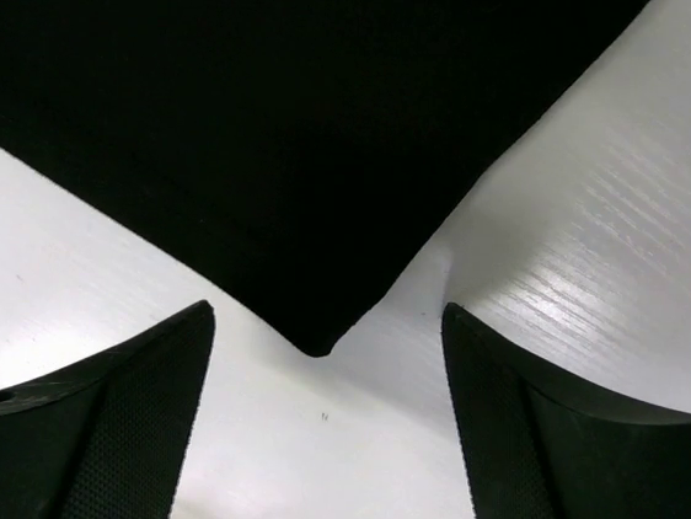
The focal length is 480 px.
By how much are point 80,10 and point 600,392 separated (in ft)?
0.471

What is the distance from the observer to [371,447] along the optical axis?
196 millimetres

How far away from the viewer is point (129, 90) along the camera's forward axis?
128mm

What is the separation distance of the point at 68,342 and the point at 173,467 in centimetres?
11.7

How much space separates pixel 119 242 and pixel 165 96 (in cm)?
6.1

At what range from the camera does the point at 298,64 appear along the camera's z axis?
0.115 m

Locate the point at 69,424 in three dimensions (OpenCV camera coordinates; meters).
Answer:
(-0.042, 0.025, 0.073)

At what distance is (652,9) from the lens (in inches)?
3.72

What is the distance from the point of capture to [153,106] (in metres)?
0.129

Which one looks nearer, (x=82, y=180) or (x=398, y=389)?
(x=82, y=180)

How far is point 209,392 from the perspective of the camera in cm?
20.1

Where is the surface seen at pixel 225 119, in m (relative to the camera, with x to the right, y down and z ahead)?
(-0.032, -0.037, 0.127)

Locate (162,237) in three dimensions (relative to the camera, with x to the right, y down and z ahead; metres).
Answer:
(-0.059, -0.007, 0.155)

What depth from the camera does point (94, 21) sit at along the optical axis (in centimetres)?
11.9

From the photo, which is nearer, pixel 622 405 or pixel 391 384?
pixel 622 405

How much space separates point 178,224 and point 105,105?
40mm

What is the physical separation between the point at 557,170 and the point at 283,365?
11.6 cm

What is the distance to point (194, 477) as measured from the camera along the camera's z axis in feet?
0.805

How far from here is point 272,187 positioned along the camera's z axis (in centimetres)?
13.6

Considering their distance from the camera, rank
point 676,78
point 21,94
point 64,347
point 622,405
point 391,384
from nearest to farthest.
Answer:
1. point 622,405
2. point 676,78
3. point 21,94
4. point 391,384
5. point 64,347

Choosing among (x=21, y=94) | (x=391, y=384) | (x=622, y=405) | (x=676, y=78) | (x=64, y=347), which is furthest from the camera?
(x=64, y=347)

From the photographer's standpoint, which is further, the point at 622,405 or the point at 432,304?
the point at 432,304

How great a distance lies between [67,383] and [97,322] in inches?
4.72
